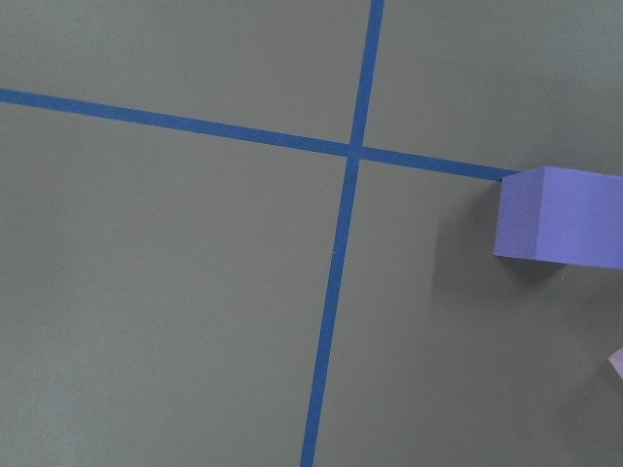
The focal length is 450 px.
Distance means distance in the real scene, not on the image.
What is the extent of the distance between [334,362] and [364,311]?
0.046 meters

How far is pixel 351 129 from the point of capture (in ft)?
1.137

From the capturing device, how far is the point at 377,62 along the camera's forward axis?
346 mm

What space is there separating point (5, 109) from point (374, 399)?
1.181ft

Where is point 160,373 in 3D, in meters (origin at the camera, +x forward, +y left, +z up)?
(0.349, 0.117, -0.106)

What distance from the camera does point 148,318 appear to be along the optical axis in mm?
348

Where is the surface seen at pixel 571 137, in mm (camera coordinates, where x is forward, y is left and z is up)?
(348, -201, 76)

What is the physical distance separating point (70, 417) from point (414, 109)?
35.6cm

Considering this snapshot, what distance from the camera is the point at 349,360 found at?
350 mm

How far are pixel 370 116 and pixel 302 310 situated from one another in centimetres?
15.9

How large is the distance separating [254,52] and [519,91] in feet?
0.674

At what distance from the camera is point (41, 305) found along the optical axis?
0.346 meters

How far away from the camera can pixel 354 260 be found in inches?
13.73

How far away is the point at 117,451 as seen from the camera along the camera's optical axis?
0.348 metres

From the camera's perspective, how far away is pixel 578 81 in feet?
1.140

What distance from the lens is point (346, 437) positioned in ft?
1.152

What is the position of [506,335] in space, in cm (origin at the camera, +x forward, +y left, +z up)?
(35.1, -15.2, -7.8)

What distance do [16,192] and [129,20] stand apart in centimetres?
15.7
